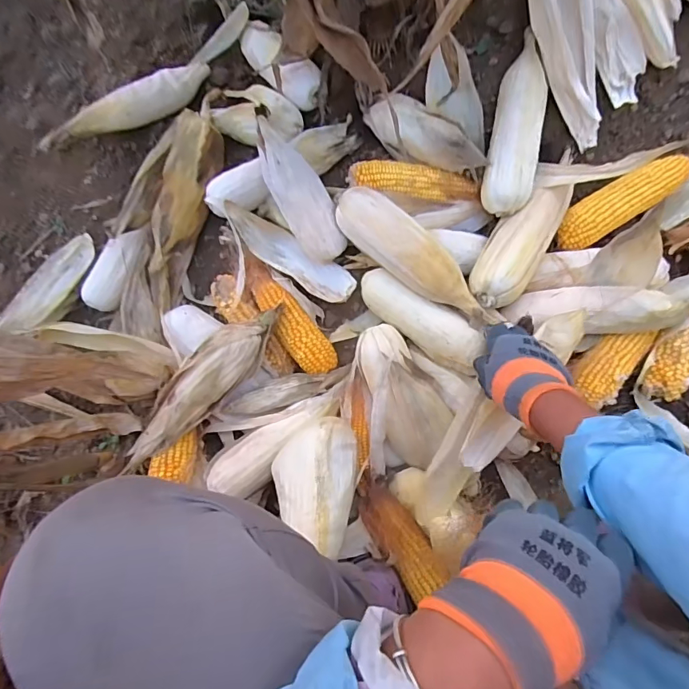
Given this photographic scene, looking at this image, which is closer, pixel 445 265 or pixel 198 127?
pixel 445 265

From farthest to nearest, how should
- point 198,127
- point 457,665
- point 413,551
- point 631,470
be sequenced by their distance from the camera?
point 198,127
point 413,551
point 631,470
point 457,665

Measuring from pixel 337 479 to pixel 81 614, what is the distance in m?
0.297

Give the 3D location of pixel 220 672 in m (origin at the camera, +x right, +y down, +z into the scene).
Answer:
(-0.073, 0.193, 0.270)

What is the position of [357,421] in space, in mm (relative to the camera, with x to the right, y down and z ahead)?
(17, 101, 600)

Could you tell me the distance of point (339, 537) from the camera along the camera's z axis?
49.0 cm

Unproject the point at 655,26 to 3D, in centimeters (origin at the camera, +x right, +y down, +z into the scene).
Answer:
(35.1, -35.8, 51.9)

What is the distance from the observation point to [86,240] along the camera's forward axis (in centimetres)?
68.0

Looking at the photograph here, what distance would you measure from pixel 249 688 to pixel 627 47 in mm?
734

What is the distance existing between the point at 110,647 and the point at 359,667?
13.3cm

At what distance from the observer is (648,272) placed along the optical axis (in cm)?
53.5

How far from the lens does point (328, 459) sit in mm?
519

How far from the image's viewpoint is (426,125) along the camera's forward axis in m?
0.576

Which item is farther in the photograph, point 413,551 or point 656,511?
point 413,551

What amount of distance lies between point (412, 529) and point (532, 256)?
0.364 m

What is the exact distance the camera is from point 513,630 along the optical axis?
241mm

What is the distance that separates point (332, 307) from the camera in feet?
2.116

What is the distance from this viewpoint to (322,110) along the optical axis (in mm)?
631

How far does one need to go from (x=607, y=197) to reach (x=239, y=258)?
19.00 inches

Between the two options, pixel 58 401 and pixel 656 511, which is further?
pixel 58 401

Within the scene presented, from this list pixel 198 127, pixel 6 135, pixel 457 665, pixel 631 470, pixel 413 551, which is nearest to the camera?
pixel 457 665

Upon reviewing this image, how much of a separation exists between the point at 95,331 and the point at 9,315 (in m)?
0.155

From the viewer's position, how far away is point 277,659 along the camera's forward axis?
292mm
